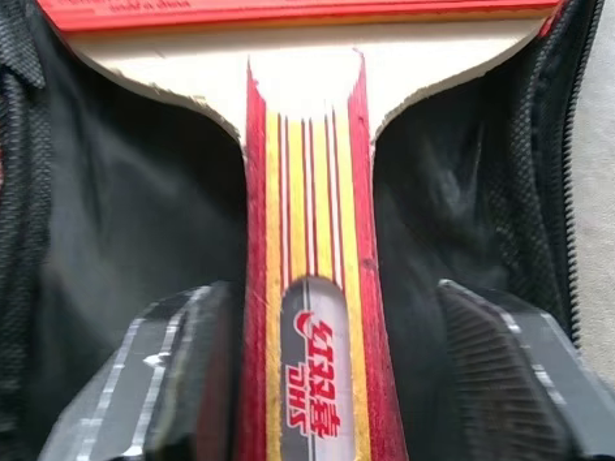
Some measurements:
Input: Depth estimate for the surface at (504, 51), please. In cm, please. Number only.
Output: 13
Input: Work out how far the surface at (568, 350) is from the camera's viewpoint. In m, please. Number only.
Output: 0.07
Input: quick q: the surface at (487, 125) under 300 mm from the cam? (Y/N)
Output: Y
